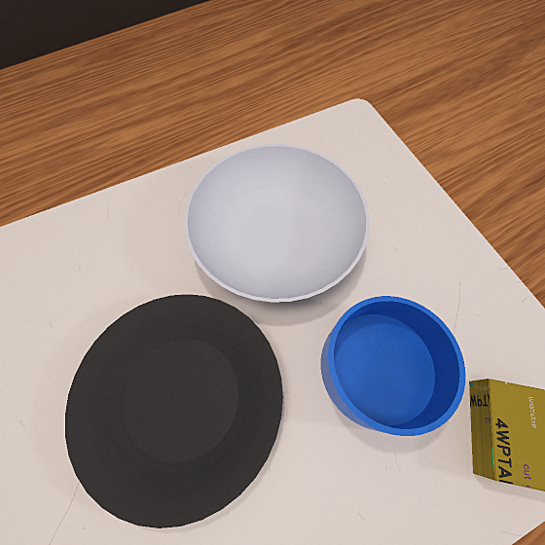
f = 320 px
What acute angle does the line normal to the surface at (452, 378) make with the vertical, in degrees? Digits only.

89

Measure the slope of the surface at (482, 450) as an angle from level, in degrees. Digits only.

90

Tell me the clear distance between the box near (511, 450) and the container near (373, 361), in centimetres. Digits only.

3

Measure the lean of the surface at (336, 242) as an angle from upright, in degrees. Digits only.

54

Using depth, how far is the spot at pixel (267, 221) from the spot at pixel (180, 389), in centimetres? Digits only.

18

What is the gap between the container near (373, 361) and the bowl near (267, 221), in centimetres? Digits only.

2

